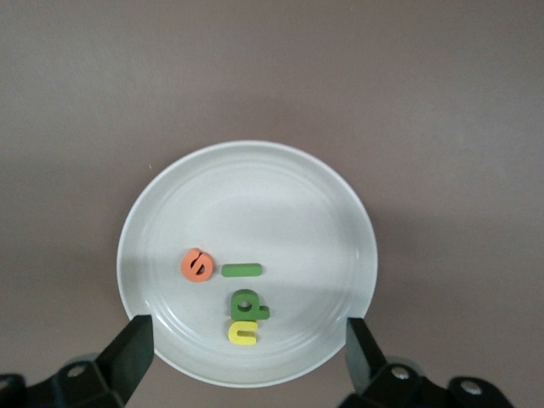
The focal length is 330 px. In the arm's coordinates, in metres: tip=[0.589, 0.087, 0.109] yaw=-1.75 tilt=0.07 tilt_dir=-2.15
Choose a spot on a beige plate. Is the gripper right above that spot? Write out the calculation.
Beige plate: pixel (340, 212)
Going straight down, the gripper lands at: (251, 260)
Offset right in the picture ≈ 0.070 m
Offset up in the picture ≈ 0.040 m
Picture right, in the arm's axes = (cos(yaw), sin(yaw)) = (cos(-1.75), sin(-1.75)) = (-0.178, -0.984)
Picture up, in the arm's axes = (-sin(yaw), cos(yaw)) = (0.984, -0.178)
Move = offset right · picture right + offset up · picture up = 0.070 · (-0.178, -0.984) + 0.040 · (0.984, -0.178) = (0.027, -0.076) m
Goal = tip + move = (0.589, 0.087) + (0.027, -0.076) = (0.616, 0.011) m
Length of the move = √(0.027² + (-0.076)²) = 0.081 m
Lined up (within 0.02 m)? 0.081 ≥ 0.02, so no
